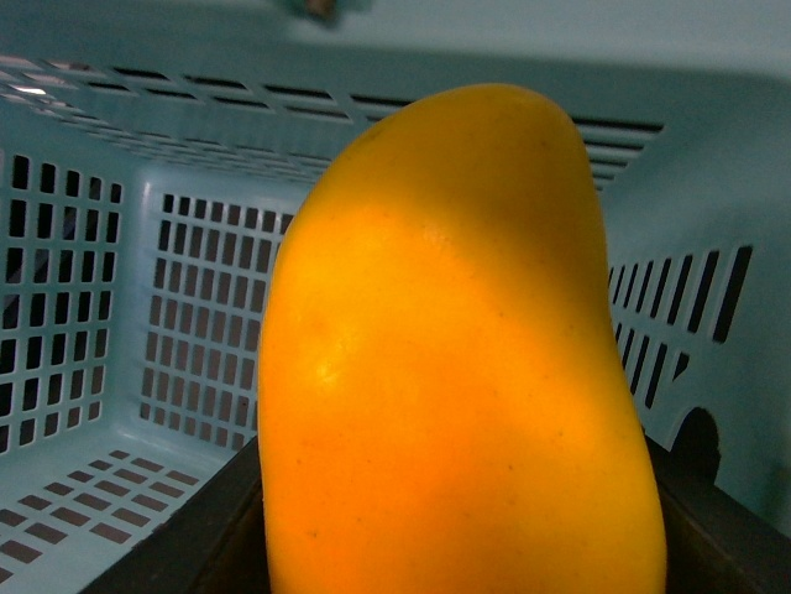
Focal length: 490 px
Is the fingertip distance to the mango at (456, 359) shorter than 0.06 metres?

yes

